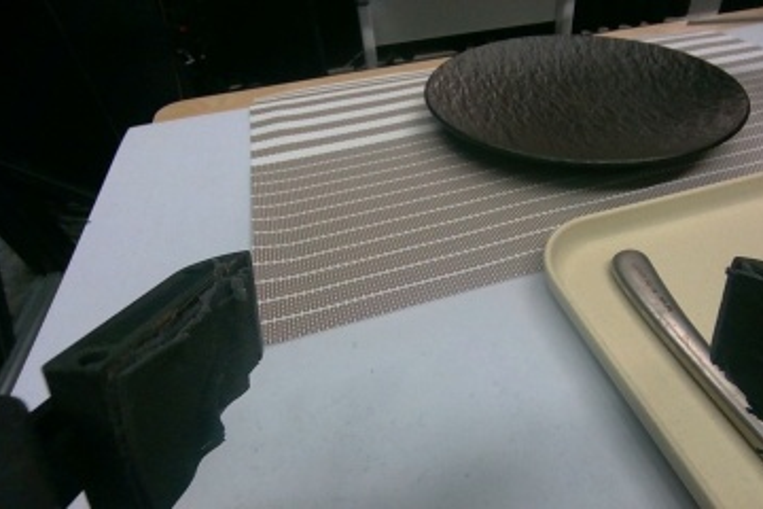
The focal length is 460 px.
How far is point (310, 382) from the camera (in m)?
0.174
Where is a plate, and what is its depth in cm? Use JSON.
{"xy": [586, 100], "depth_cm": 32.8}
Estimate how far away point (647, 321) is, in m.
0.183
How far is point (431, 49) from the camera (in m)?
1.953
